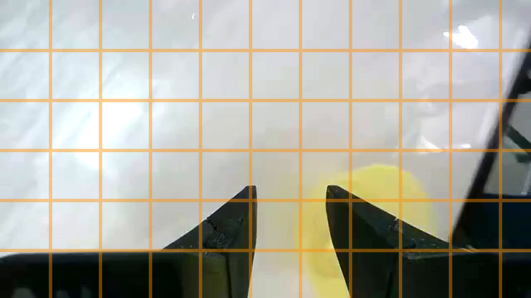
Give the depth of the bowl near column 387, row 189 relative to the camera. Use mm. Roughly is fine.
277 mm.
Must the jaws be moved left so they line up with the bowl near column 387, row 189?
No.
